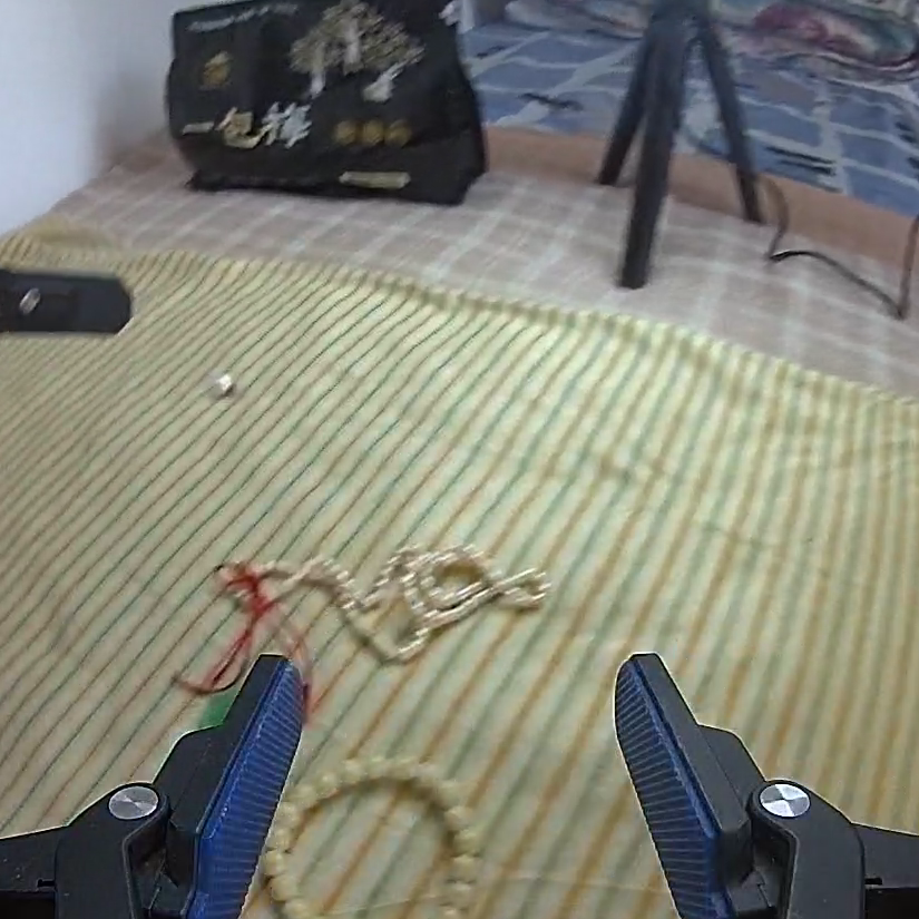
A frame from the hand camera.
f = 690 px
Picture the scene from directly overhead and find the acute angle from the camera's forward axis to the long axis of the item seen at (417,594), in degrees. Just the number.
88
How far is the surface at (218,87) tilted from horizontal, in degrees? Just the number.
68
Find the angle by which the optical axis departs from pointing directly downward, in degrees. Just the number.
44
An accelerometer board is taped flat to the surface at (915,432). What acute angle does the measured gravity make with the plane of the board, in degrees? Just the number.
90
